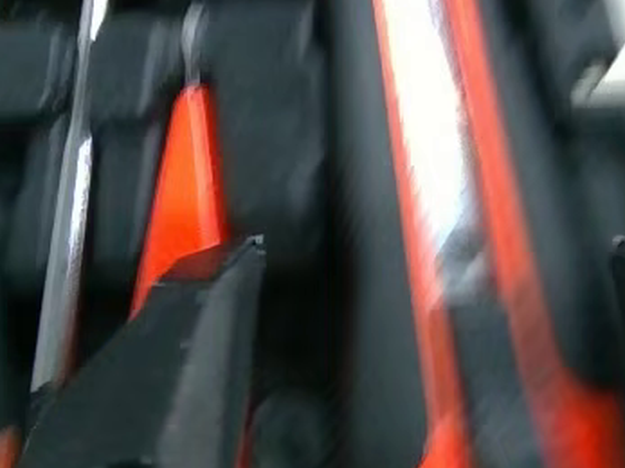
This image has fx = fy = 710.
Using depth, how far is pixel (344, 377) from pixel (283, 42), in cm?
5.8
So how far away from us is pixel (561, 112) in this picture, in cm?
10.7
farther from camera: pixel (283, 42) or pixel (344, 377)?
pixel (283, 42)
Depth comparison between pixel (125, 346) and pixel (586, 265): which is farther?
pixel (586, 265)
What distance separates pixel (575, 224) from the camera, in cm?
10.4
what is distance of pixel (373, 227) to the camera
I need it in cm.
10.4
